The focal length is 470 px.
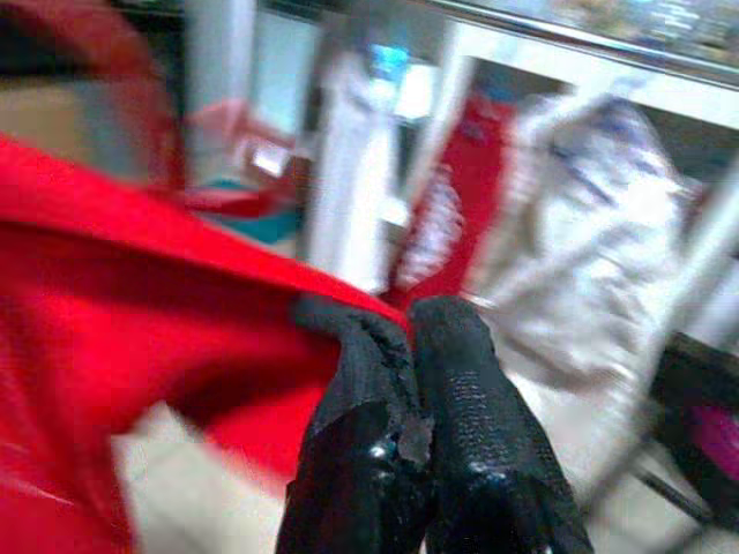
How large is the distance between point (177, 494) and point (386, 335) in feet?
3.18

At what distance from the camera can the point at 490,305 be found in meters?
0.66

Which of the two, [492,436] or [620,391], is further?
[620,391]

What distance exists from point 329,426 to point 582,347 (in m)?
0.61

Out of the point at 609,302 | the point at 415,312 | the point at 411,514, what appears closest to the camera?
the point at 411,514

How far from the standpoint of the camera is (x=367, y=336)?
7.9cm

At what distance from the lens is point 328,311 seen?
9.1 cm

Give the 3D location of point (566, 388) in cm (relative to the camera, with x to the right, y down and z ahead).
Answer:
(27.3, 16.0, 63.3)

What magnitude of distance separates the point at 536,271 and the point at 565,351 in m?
0.12

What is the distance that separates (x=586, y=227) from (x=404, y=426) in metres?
0.56

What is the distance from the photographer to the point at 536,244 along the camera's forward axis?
58.1 cm

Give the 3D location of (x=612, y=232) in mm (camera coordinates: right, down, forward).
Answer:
(287, -45, 538)

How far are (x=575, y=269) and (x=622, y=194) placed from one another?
102mm

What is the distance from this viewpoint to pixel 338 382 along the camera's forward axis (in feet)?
0.23

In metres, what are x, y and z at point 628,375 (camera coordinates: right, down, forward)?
(0.369, 0.147, 0.649)

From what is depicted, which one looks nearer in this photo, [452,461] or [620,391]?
[452,461]

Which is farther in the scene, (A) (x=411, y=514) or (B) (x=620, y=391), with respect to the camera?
(B) (x=620, y=391)

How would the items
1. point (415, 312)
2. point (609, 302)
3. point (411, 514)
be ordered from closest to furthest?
point (411, 514)
point (415, 312)
point (609, 302)

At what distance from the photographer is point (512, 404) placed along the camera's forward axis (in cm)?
6.5

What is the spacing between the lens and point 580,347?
23.62 inches

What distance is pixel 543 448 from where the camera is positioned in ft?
0.20

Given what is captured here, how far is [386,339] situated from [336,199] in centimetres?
61.9

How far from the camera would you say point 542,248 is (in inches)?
22.83
